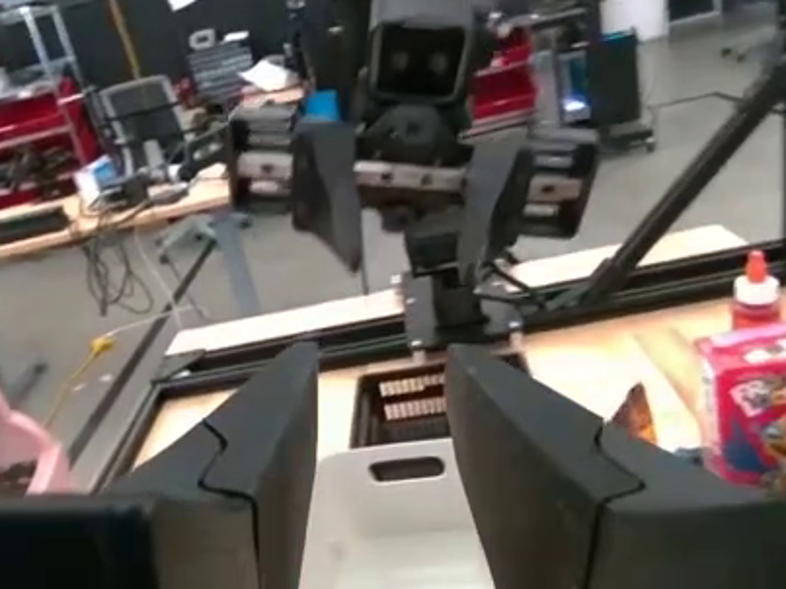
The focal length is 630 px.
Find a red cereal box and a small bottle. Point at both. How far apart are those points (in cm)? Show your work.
Red cereal box: pixel (771, 361), depth ≈ 35.7 cm
Small bottle: pixel (757, 287), depth ≈ 46.7 cm
Offset across the image ≈ 7.8 cm
Depth offset = 46.7 - 35.7 = 11.0 cm
Total distance = √(offset across the image² + depth offset²) = √(7.8² + 11.0²) = 13.5 cm
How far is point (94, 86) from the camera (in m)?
4.50
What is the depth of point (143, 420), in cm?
70.5
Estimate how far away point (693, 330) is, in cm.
63.0
